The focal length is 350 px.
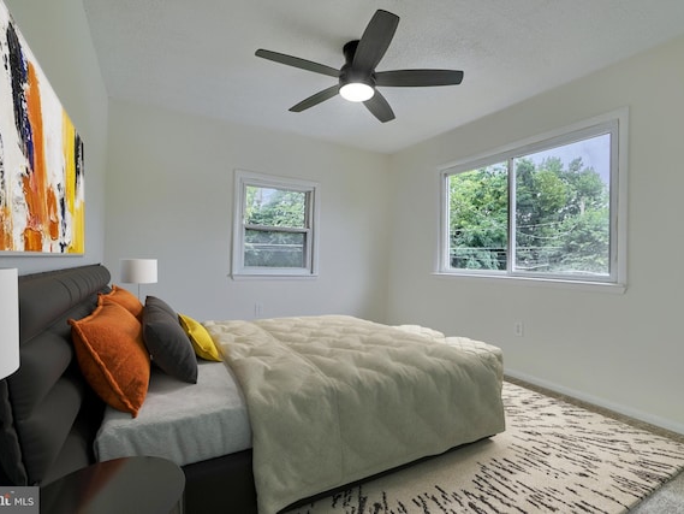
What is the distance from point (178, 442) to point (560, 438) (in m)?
2.15

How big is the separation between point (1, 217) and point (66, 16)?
1.36m

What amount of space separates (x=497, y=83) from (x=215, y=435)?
125 inches

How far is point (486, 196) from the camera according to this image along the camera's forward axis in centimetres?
375

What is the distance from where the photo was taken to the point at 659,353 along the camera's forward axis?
7.91 feet

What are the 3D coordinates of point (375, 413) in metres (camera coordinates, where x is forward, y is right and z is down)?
(1.59, 0.15, 0.70)

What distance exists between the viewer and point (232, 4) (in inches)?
82.1

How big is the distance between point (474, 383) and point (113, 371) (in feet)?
5.52

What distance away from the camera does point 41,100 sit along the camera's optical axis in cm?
135

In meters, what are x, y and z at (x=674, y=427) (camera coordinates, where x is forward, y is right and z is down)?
(2.30, 2.15, 1.10)

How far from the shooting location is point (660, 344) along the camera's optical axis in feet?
7.90

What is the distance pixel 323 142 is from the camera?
14.7 feet

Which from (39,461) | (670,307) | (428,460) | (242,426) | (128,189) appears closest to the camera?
(39,461)

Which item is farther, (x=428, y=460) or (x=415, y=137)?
(x=415, y=137)

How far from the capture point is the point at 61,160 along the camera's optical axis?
1.66 metres

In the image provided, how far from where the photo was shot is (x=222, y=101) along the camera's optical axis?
336 cm

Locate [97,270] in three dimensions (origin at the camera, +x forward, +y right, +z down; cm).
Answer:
(229, -158, 9)

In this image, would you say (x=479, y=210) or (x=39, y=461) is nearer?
(x=39, y=461)

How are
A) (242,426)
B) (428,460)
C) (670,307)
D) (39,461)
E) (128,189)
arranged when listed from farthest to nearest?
(128,189)
(670,307)
(428,460)
(242,426)
(39,461)

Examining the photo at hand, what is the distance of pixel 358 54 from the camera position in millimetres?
2075

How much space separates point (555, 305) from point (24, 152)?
11.4 feet

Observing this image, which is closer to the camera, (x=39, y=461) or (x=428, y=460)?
(x=39, y=461)

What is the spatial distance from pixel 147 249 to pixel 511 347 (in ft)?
11.9
